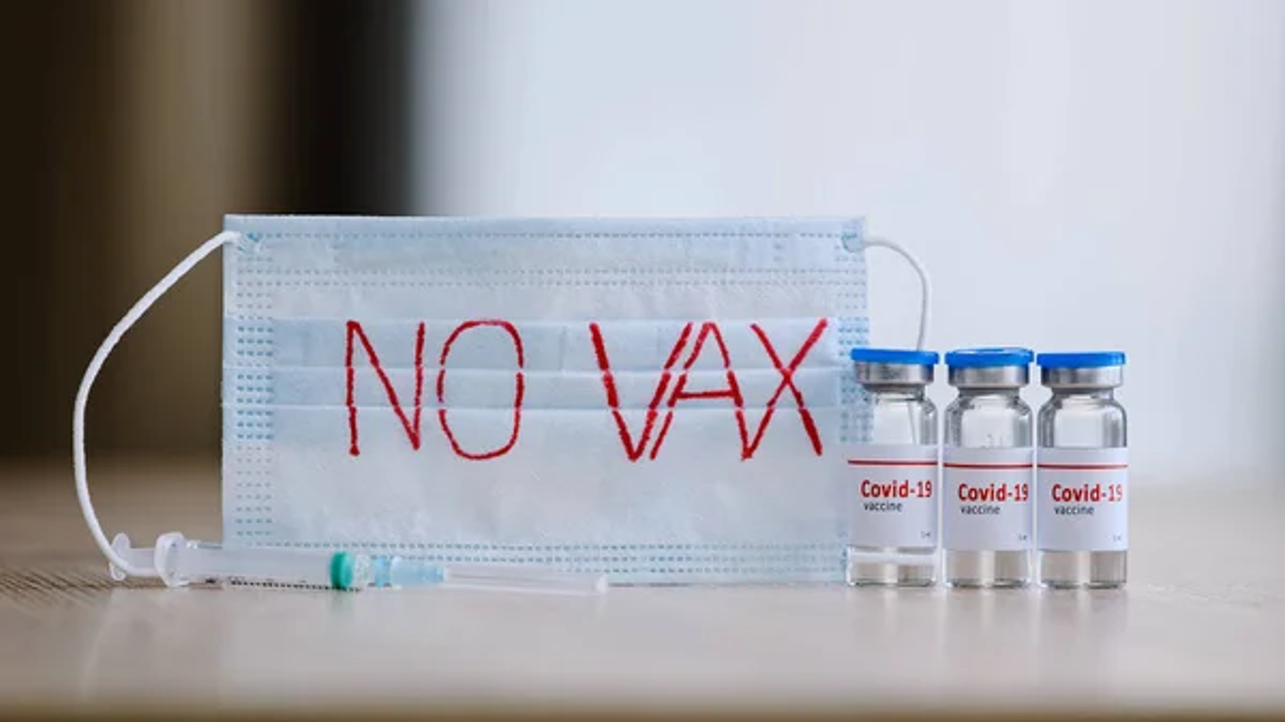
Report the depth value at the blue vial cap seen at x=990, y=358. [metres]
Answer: 0.724 metres.
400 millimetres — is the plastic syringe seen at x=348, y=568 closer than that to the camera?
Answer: no
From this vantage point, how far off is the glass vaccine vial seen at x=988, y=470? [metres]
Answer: The depth is 0.722 metres.
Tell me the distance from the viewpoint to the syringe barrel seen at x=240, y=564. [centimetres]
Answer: It's 73.3 centimetres away.
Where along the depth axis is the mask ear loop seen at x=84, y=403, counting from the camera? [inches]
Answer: The depth is 28.5 inches.
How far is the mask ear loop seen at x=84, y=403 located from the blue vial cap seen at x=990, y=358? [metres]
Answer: Close to 0.234 metres.
